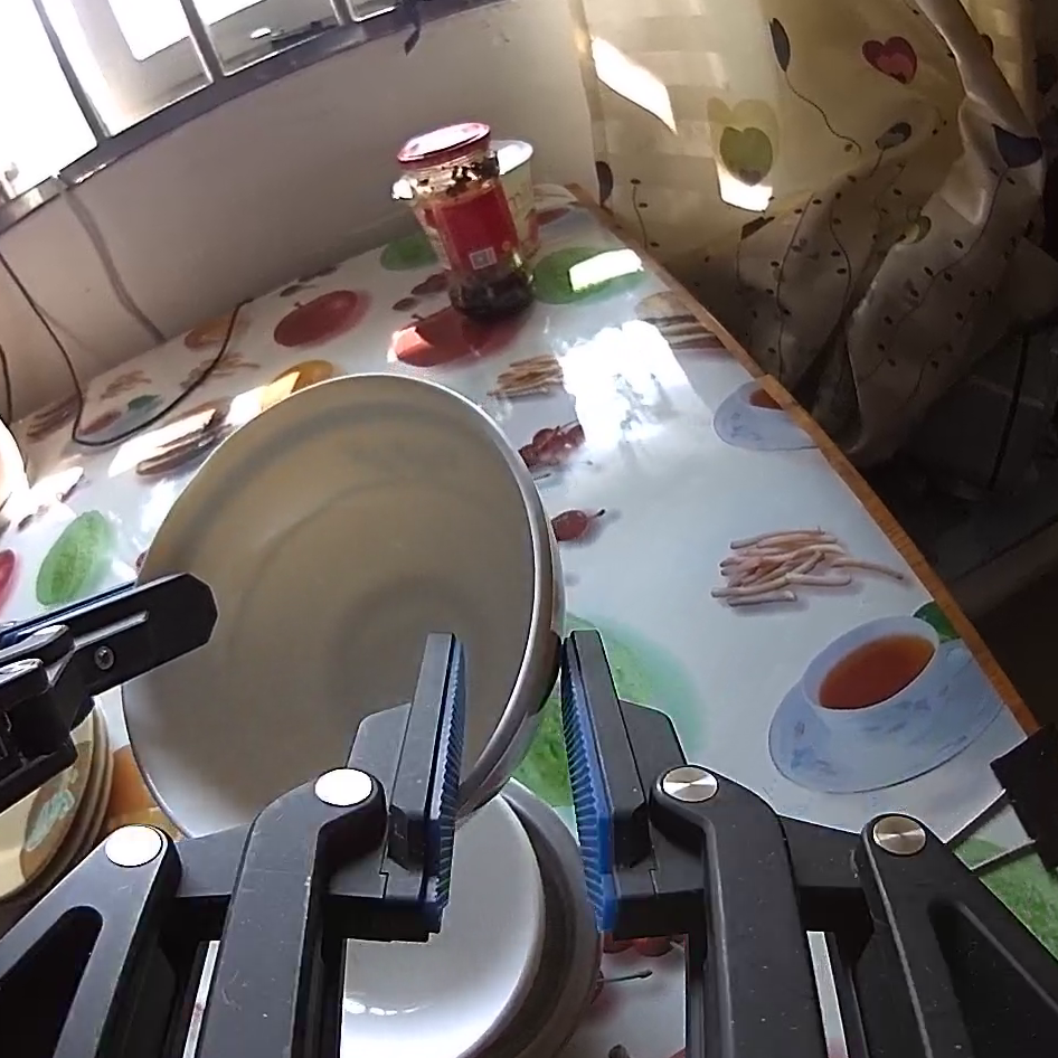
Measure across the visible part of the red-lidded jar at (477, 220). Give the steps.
Physical size ≈ 6.0 cm
Edge pixels: (428, 236), (512, 210)
Size in pixels = √((512 - 428)² + (236 - 210)²) = 88 px
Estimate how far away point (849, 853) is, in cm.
6.4
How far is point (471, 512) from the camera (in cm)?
14.3
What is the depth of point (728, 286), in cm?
57.2
